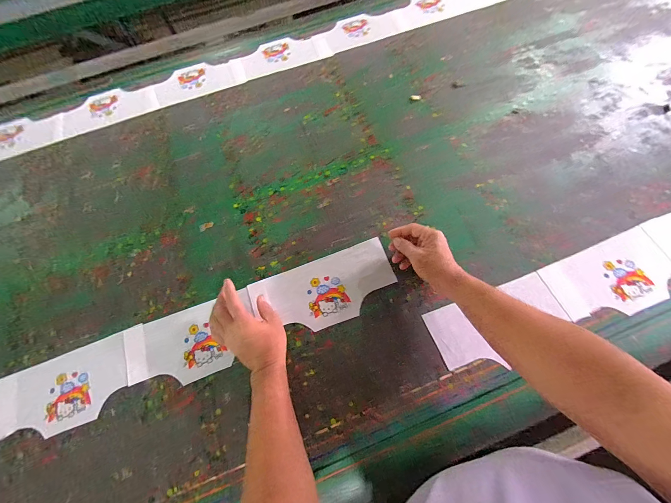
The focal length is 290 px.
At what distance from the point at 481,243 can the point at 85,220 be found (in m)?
0.87

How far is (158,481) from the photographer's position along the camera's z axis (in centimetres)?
46.5

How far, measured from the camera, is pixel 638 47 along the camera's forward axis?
76.8 cm

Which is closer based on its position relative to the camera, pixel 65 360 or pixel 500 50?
pixel 65 360

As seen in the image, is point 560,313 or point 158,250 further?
point 158,250

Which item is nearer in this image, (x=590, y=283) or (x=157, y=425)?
(x=157, y=425)

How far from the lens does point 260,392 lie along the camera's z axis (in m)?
0.45

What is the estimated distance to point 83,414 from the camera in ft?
1.65

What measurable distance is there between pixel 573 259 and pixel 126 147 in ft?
3.42

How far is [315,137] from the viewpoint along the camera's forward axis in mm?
710

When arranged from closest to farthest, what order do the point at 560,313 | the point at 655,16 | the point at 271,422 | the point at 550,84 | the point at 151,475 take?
the point at 271,422 → the point at 151,475 → the point at 560,313 → the point at 550,84 → the point at 655,16

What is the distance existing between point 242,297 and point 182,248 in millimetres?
186

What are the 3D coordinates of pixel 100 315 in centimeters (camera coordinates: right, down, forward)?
(-47.4, 12.9, 57.7)

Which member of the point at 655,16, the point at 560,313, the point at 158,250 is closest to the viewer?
the point at 560,313

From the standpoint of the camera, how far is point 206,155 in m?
0.70

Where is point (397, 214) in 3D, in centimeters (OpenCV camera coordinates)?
(13.5, -8.1, 62.1)

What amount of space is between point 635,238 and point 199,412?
0.89 meters

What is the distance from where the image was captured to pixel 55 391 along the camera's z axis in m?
0.52

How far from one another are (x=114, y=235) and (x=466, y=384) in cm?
77.4

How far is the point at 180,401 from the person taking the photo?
507 millimetres

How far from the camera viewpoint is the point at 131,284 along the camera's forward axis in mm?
592

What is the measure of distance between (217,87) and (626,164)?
102.1 centimetres

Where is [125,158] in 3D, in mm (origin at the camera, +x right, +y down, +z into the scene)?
(-521, -233, 712)
